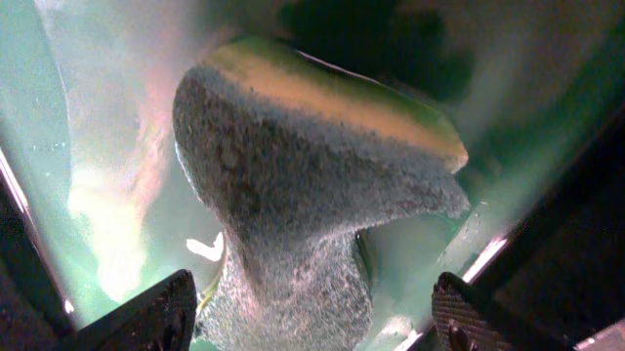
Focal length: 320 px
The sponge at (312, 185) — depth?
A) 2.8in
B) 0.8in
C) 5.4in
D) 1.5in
A) 2.8in
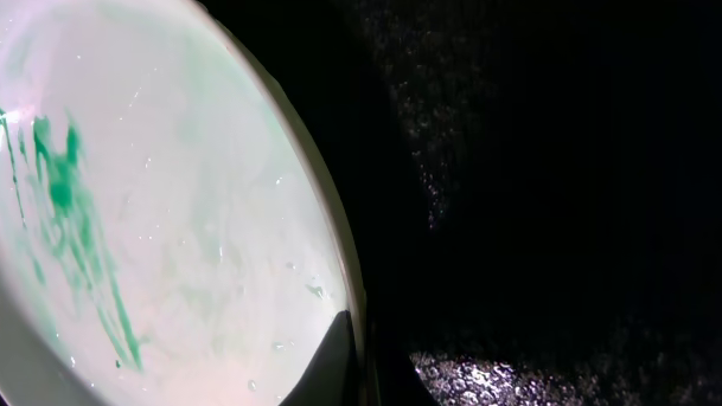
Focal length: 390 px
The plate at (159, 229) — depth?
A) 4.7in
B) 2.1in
A) 4.7in
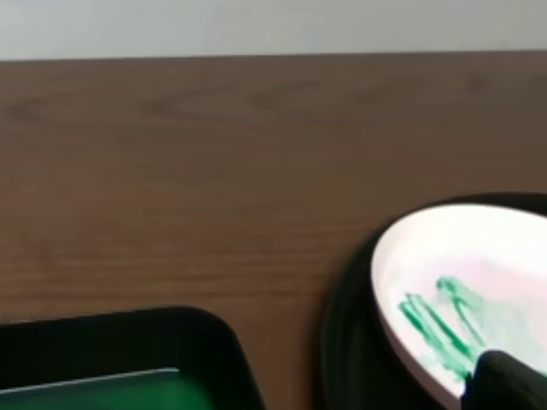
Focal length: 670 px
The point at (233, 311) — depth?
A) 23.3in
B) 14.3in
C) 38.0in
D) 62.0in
B) 14.3in
